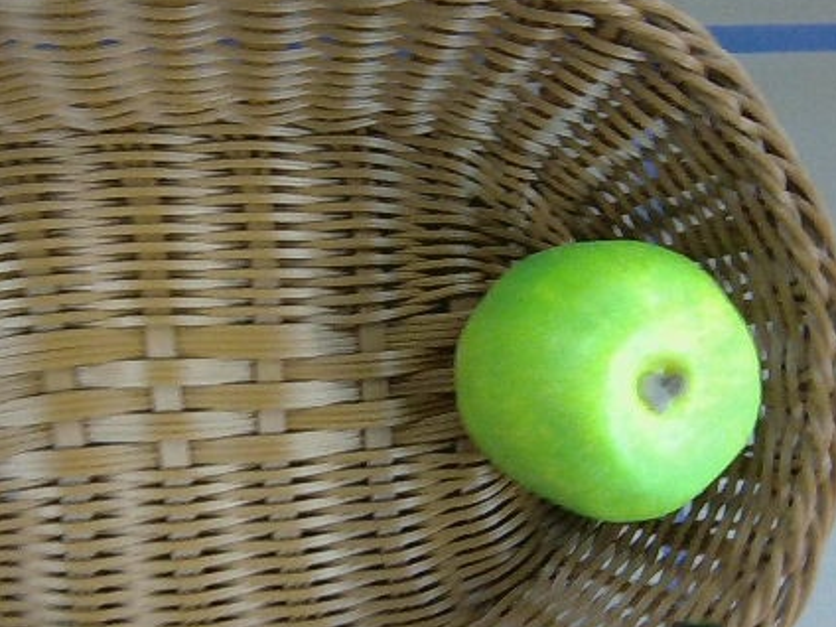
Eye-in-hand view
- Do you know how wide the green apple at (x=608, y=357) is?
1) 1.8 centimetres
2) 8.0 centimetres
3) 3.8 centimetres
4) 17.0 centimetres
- 2) 8.0 centimetres
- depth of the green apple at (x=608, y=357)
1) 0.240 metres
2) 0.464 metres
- 1) 0.240 metres
